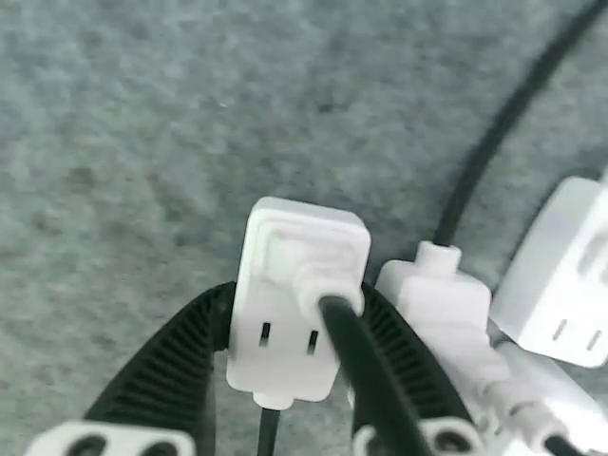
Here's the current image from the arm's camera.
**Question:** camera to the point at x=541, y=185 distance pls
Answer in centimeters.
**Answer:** 12.7cm.

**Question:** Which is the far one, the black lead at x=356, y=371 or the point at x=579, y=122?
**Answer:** The point at x=579, y=122.

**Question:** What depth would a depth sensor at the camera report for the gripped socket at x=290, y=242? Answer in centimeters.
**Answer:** 10.6cm.

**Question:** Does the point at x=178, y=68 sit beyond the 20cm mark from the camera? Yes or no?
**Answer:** No.

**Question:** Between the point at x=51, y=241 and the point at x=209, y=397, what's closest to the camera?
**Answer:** The point at x=209, y=397.

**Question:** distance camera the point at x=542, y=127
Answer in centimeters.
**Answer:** 12.1cm.

